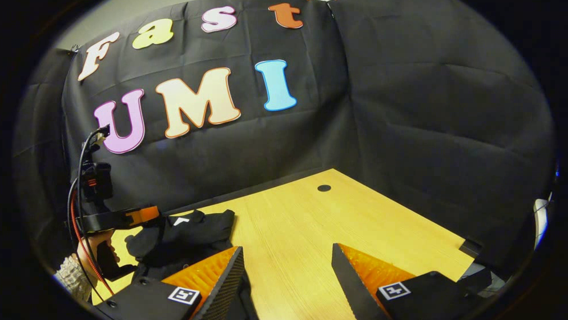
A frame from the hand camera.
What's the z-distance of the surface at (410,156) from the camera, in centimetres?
75.2
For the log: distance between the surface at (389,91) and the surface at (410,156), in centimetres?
36.2
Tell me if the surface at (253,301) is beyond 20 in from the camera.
no
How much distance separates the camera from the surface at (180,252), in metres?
0.376
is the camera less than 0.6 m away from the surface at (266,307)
yes
